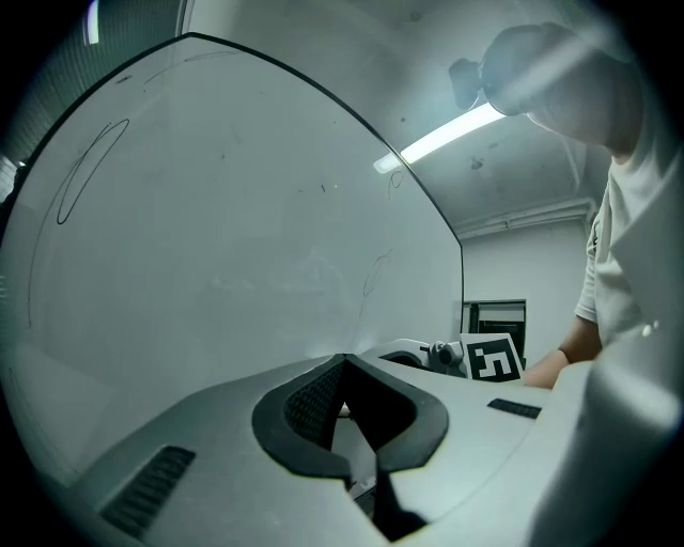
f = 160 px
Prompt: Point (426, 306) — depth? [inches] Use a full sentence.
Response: From the viewpoint of this photo, point (426, 306) is 14.9 in away.

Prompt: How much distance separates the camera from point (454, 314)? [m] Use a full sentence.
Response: In camera coordinates, point (454, 314) has a depth of 0.554 m.

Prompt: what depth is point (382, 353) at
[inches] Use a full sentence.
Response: From where the picture was taken, point (382, 353) is about 7.8 in away.

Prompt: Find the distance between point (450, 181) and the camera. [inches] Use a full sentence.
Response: Seen from the camera, point (450, 181) lies at a depth of 74.9 in.

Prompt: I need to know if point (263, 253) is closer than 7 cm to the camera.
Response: No

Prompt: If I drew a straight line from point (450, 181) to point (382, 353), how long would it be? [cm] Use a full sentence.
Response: Point (450, 181) and point (382, 353) are 270.2 cm apart.

